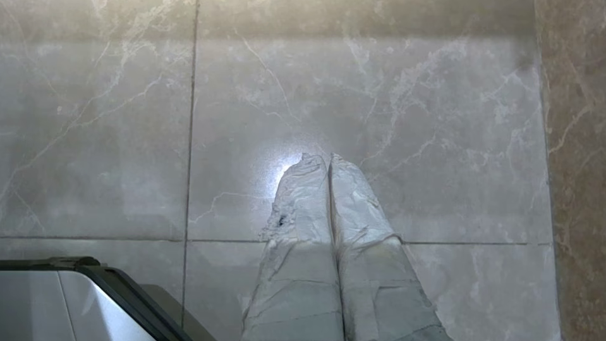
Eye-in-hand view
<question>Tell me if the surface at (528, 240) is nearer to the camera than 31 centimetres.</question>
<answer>No</answer>
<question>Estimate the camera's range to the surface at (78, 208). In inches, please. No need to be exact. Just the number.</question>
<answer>24</answer>
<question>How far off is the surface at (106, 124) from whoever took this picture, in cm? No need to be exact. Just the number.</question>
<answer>64</answer>
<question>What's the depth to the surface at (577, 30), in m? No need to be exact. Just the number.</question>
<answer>0.57</answer>
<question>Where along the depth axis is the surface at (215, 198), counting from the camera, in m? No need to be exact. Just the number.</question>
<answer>0.62</answer>
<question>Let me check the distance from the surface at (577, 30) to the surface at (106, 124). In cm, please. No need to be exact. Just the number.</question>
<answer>70</answer>
